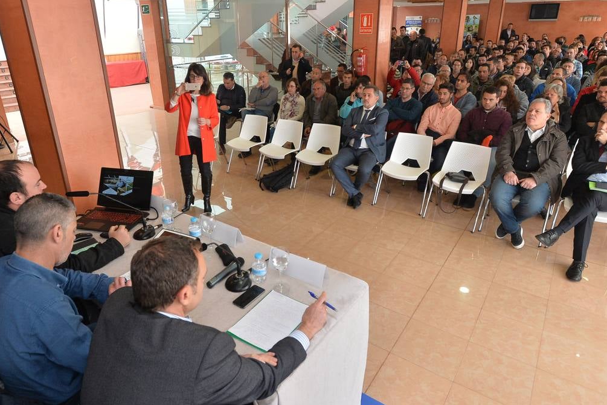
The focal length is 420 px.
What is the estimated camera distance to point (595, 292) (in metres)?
3.64

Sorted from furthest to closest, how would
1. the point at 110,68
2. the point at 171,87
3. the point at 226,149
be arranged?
the point at 110,68, the point at 171,87, the point at 226,149

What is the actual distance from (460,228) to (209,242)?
3142mm

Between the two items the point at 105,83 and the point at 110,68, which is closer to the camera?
the point at 105,83

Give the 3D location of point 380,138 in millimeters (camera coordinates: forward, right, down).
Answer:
(5333, 985, -822)

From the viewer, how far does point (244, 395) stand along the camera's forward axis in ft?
4.86

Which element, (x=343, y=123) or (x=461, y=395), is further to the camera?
(x=343, y=123)

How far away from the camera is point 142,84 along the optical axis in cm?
1537

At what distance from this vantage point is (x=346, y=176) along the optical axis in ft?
17.6

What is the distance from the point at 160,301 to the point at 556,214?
443 cm

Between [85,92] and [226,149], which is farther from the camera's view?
[226,149]

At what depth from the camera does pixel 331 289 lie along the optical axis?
2.24 metres

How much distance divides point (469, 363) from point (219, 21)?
11.7 m

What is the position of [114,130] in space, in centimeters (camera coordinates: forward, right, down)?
(387, -180, -69)

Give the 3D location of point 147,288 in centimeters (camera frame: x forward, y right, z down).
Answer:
(143, -54, 29)

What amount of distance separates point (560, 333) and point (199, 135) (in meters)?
3.93

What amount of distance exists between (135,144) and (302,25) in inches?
269

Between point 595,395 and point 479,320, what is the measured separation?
816mm

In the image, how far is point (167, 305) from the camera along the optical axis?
4.80 ft

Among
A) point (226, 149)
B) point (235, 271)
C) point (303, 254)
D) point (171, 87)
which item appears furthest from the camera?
point (171, 87)

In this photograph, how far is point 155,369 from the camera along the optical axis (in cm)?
130

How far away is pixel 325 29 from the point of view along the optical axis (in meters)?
11.8

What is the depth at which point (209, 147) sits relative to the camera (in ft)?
15.7
